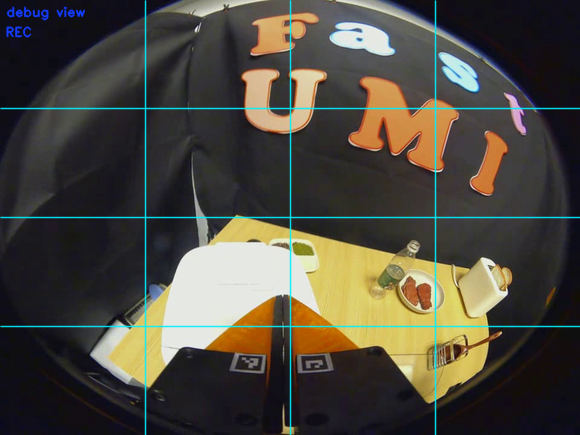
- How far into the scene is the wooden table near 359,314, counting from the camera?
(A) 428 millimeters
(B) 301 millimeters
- (A)
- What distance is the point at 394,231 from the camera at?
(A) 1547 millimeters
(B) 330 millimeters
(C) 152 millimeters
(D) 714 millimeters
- (D)
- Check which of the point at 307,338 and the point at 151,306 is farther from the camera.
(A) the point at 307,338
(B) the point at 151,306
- (B)
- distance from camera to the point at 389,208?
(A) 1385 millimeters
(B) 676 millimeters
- (B)
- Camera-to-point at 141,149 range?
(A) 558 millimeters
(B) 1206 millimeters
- (A)
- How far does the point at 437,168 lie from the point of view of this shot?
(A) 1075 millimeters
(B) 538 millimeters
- (B)
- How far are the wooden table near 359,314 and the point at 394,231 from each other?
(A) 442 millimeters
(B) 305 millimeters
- (A)
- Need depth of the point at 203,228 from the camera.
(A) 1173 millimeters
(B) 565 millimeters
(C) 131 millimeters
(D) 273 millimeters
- (A)
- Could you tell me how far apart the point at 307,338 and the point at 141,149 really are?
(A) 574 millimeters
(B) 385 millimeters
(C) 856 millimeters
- (C)
